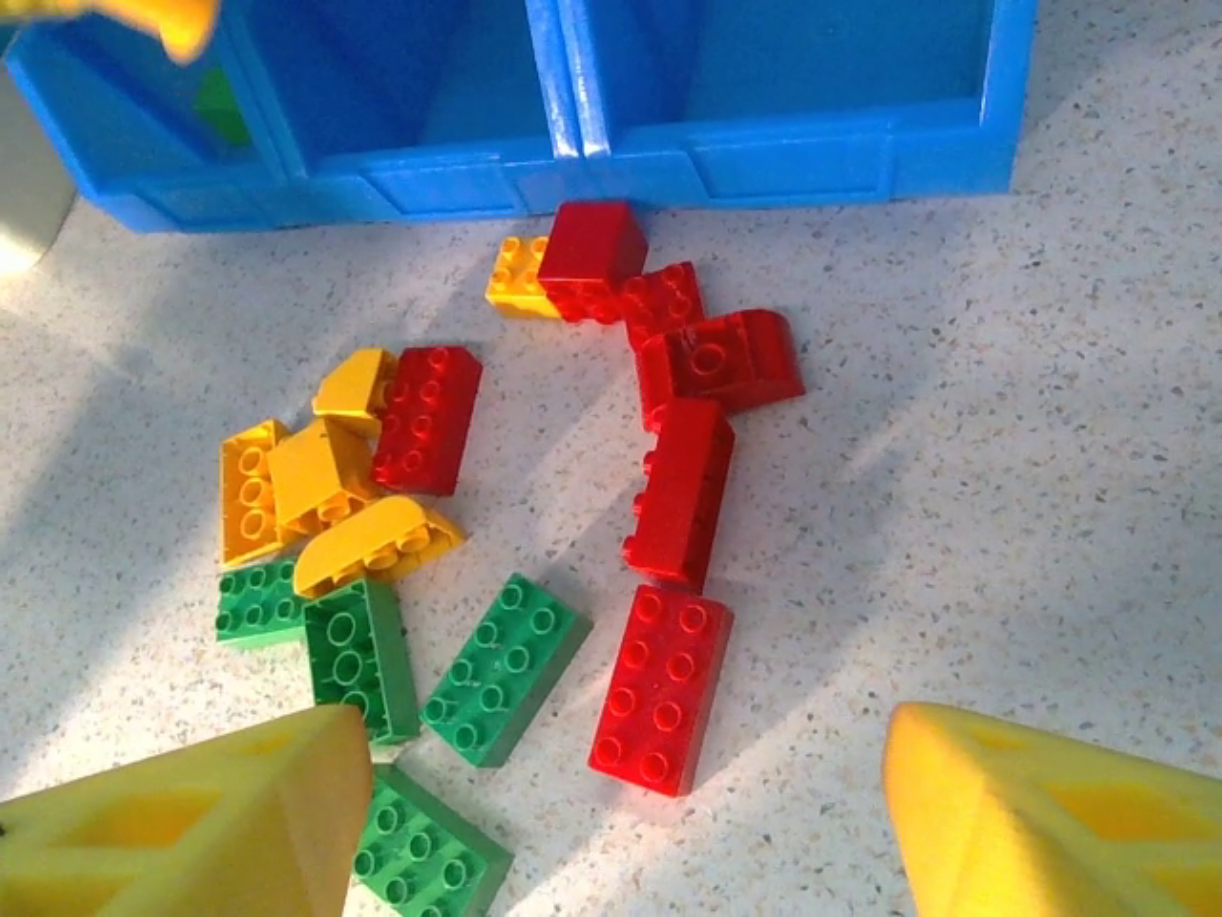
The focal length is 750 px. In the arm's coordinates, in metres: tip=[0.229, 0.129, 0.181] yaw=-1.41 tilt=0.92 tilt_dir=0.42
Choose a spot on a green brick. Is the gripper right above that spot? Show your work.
Green brick: at (516, 658)
Going straight down, the gripper lands at: (797, 774)
Gap right in the picture ~ -0.091 m
Gap up in the picture ~ 0.040 m
Picture right, in the arm's axes = (cos(yaw), sin(yaw)) = (cos(-1.41), sin(-1.41)) = (0.160, -0.987)
Picture up, in the arm's axes = (-sin(yaw), cos(yaw)) = (0.987, 0.160)
Move = gap right * picture right + gap up * picture up = -0.091 * (0.160, -0.987) + 0.040 * (0.987, 0.160) = (0.025, 0.096) m
Target = tip + move = (0.229, 0.129) + (0.025, 0.096) = (0.254, 0.225) m
Length of the move = sqrt(0.025**2 + 0.096**2) = 0.099 m
Lined up (within 0.02 m)? 0.099 >= 0.02, so no
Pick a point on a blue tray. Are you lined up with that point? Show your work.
Blue tray: at (388, 109)
Going straight down, the gripper lands at: (797, 774)
Gap right in the picture ~ -0.169 m
Gap up in the picture ~ 0.321 m
Picture right, in the arm's axes = (cos(yaw), sin(yaw)) = (cos(-1.41), sin(-1.41)) = (0.160, -0.987)
Picture up, in the arm's axes = (-sin(yaw), cos(yaw)) = (0.987, 0.160)
Move = gap right * picture right + gap up * picture up = -0.169 * (0.160, -0.987) + 0.321 * (0.987, 0.160) = (0.290, 0.218) m
Target = tip + move = (0.229, 0.129) + (0.290, 0.218) = (0.519, 0.347) m
Length of the move = sqrt(0.290**2 + 0.218**2) = 0.363 m
Lined up (within 0.02 m)? 0.363 >= 0.02, so no
